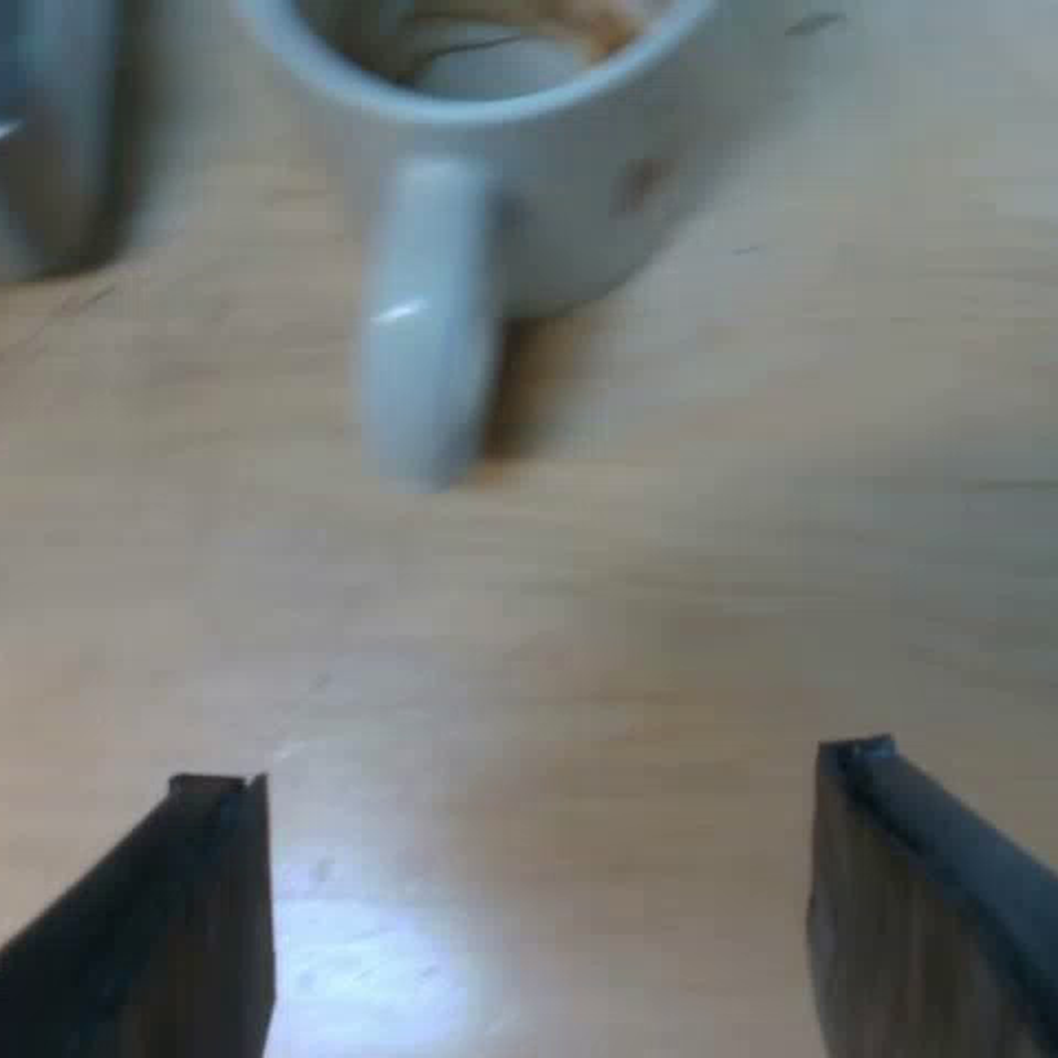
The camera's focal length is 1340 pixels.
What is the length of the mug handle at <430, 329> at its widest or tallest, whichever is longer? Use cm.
5.6 centimeters
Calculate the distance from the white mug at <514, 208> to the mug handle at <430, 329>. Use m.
0.030 meters
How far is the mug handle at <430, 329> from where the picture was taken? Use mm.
211 millimeters
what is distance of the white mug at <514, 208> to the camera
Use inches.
8.9 inches
